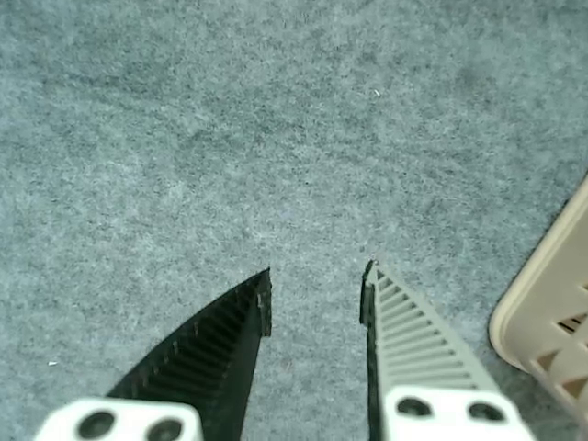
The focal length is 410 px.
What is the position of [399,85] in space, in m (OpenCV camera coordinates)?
(0.041, -0.052, 0.160)

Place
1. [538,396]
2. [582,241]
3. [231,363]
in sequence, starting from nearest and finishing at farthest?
[231,363] → [582,241] → [538,396]

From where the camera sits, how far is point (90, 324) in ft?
0.591

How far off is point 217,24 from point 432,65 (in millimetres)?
83

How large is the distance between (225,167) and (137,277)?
0.060 metres

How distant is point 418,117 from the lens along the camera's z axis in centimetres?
16.2

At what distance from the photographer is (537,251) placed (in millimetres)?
171

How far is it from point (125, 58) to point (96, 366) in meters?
0.130

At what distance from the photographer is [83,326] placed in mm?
180

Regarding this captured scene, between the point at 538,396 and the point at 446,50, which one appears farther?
the point at 538,396

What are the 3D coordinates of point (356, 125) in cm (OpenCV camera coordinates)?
(2.5, -3.8, 16.3)

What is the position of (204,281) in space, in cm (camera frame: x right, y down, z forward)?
(-3.8, 2.5, 17.6)

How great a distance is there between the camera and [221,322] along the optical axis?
10.7 cm

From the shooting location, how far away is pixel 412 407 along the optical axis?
0.074m

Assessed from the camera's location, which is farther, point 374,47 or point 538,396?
point 538,396

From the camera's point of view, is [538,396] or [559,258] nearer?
[559,258]

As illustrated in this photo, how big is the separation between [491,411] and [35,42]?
7.44 inches

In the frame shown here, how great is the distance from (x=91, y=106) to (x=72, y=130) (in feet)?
0.041

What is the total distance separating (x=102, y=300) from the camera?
7.02 inches

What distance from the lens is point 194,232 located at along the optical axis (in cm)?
17.2

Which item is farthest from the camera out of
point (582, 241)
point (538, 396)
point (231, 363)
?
point (538, 396)

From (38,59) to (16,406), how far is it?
15.1 centimetres

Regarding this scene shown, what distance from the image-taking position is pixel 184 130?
16.4cm
